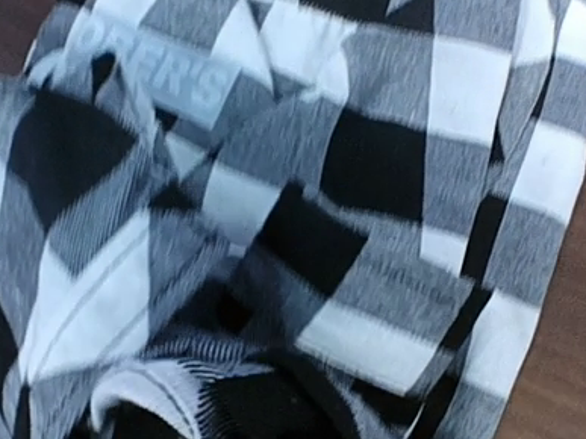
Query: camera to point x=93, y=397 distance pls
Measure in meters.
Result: about 0.105 m
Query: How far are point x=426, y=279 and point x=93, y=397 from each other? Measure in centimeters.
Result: about 9.9 cm
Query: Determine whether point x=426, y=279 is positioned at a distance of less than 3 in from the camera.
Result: no
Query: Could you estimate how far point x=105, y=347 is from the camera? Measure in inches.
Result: about 4.4 in
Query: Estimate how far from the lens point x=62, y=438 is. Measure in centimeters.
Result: about 10.4 cm
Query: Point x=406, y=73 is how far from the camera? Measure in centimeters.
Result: about 19.9 cm
